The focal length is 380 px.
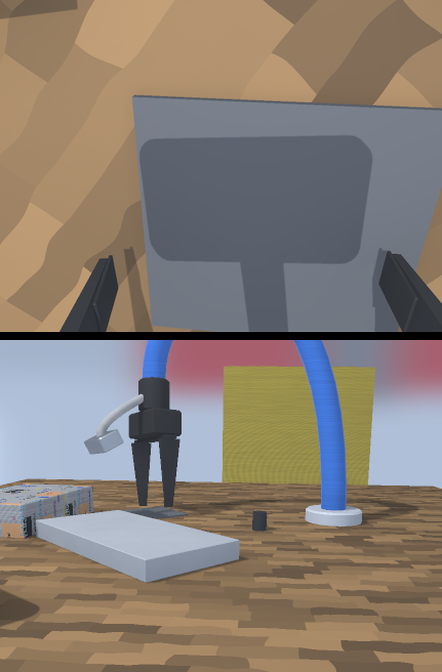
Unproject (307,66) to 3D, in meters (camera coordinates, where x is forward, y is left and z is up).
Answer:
(0.107, -0.024, 0.028)

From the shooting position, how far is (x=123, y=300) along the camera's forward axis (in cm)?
15.3

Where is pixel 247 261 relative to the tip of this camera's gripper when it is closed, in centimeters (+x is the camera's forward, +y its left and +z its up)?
(1.3, 0.0, 0.0)

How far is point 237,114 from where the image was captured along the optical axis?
11.2 centimetres

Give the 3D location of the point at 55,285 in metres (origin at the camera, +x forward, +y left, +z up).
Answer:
(0.153, 0.067, -0.048)

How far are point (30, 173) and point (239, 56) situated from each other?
0.268 feet

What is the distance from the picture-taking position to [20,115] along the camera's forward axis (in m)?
0.122

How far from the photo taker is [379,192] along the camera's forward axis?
4.67 inches

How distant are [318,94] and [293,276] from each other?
65 mm

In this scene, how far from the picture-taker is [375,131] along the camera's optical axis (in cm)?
11.0

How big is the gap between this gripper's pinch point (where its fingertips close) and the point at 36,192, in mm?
79

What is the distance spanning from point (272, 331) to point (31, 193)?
104mm

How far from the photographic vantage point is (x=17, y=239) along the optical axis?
145mm

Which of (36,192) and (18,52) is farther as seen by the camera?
(36,192)

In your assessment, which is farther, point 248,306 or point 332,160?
point 248,306

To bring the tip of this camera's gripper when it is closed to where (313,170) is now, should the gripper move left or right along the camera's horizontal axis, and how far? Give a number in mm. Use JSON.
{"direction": "right", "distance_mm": 19}

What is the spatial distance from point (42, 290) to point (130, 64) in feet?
0.334

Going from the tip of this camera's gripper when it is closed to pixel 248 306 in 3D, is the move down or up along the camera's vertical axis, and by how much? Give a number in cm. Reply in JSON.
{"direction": "down", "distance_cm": 2.0}

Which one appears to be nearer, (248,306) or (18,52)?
(18,52)

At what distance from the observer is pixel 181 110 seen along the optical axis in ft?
0.373

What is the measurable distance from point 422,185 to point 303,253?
0.044m

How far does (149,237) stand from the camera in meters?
0.135

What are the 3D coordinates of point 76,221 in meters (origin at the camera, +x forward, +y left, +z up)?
(0.138, 0.052, -0.020)

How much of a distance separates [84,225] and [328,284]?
0.090 metres

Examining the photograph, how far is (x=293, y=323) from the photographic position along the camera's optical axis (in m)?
0.146
